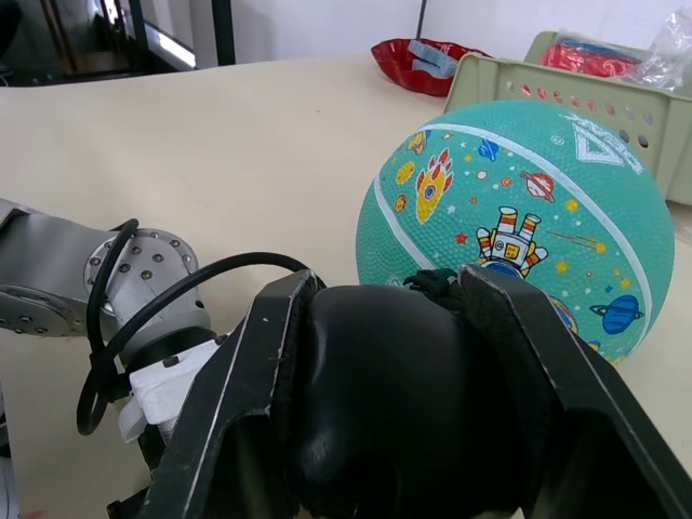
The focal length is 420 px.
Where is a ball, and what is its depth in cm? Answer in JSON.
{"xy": [522, 189], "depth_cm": 18.4}
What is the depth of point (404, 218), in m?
0.206
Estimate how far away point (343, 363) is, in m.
0.067
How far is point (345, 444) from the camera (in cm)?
6.1
